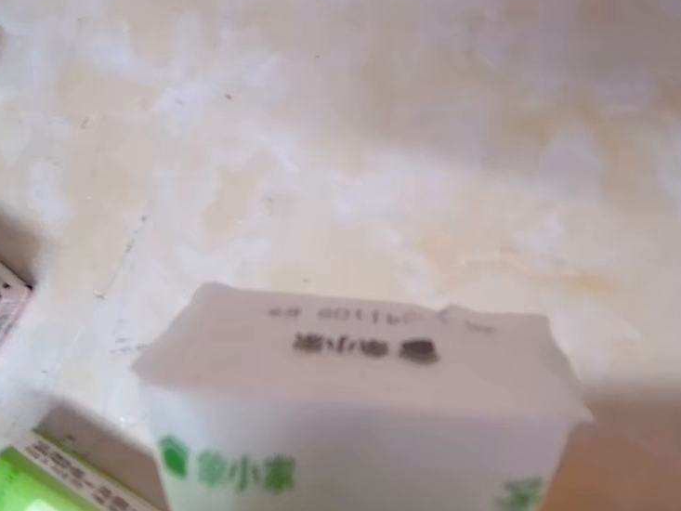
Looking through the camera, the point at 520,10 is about 0.232 m away.
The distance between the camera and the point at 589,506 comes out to 0.241 m.
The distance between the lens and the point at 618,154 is 0.234 m.
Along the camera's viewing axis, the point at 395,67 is 0.236 m out.
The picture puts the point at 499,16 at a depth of 0.233 m.
